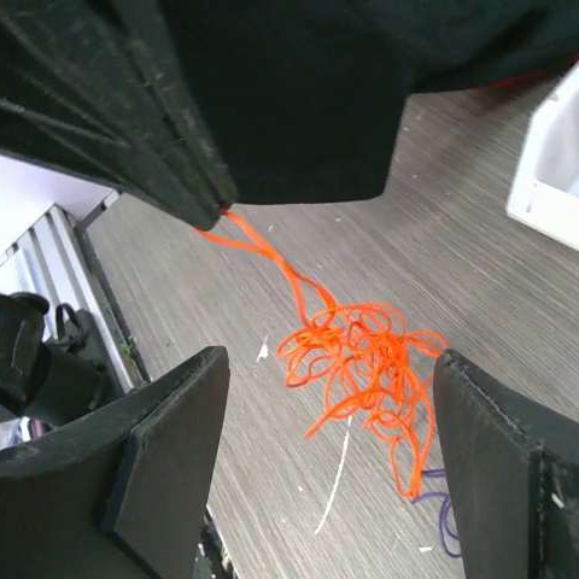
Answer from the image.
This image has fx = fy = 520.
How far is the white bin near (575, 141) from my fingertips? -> 27.0cm.
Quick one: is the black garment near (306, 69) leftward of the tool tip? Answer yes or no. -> Yes.
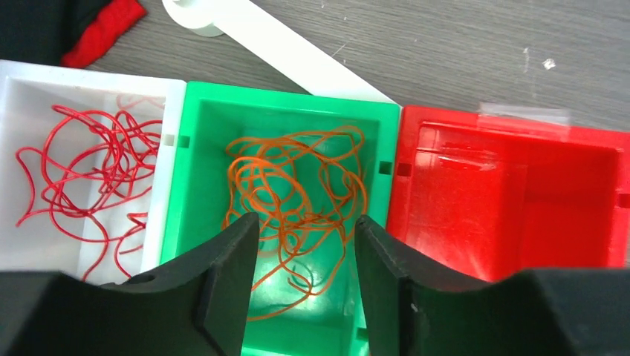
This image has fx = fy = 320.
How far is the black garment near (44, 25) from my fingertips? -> 26.4cm.
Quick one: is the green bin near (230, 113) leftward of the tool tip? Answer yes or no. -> Yes.
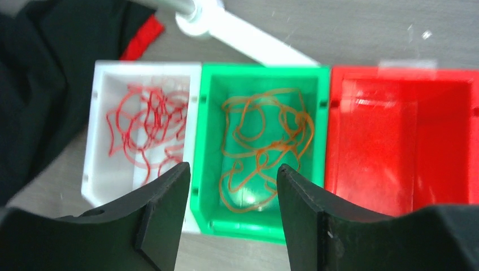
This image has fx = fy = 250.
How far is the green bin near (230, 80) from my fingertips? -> 12.5cm.
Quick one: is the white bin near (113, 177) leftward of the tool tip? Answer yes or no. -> Yes.
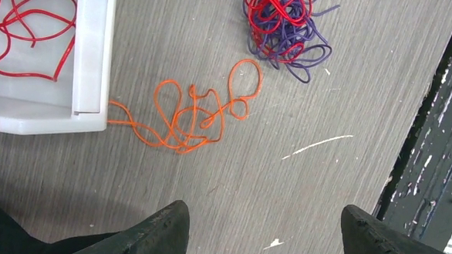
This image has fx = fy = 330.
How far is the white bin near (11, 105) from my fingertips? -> 23.4cm.
